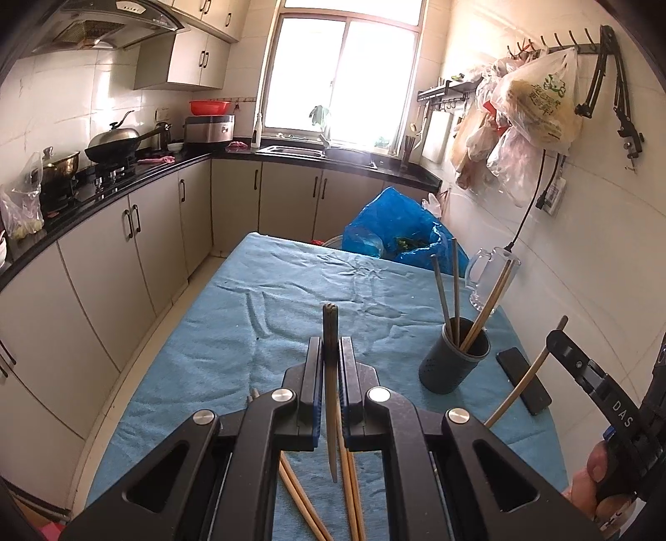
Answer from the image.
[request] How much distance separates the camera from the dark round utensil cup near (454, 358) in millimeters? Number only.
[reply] 306
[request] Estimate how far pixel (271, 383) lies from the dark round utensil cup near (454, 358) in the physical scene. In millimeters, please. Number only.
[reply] 251
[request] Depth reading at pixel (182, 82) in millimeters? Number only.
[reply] 1044
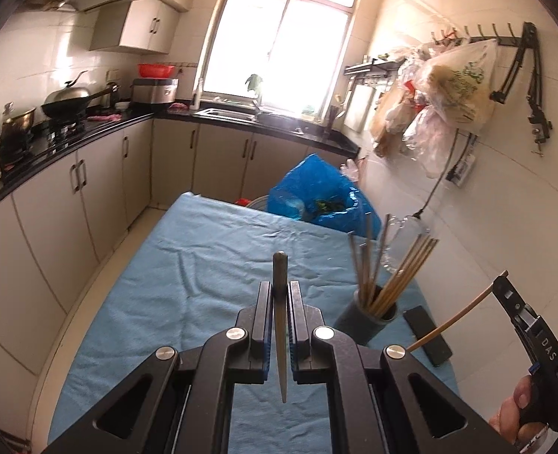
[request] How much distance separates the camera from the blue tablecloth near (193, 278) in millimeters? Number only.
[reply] 395
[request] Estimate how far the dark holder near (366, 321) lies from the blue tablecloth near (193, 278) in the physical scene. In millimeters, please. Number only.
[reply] 308
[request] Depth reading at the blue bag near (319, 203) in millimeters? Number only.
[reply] 936
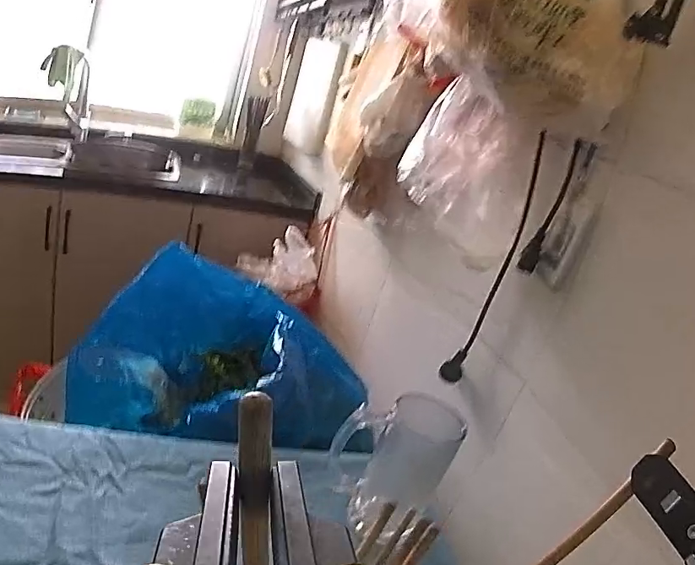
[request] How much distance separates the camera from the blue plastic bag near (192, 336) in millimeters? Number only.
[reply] 806
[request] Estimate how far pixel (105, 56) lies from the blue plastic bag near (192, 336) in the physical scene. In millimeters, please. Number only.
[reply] 1431
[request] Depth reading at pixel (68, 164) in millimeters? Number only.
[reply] 1304
